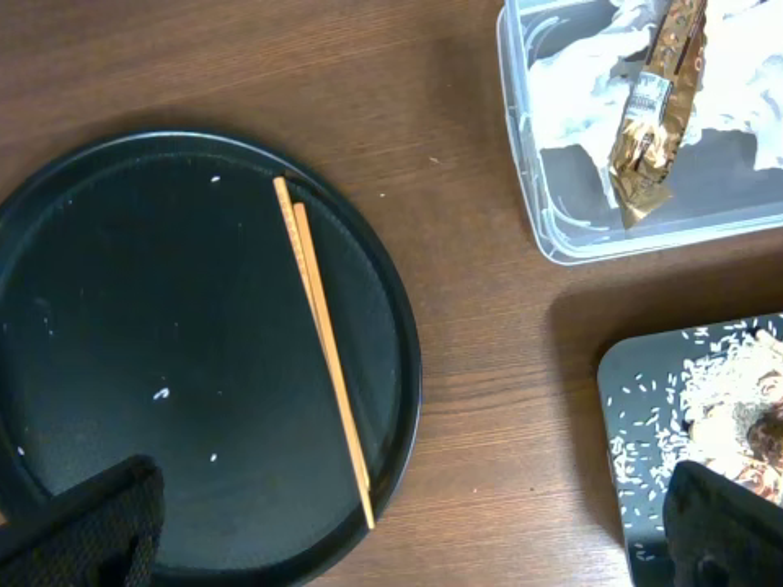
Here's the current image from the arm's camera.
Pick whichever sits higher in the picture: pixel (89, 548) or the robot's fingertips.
the robot's fingertips

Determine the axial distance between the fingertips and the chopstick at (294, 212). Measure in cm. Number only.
30

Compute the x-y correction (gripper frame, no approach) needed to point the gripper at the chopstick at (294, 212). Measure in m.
left by 0.09 / down by 0.04

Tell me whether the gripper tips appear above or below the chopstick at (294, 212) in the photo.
below

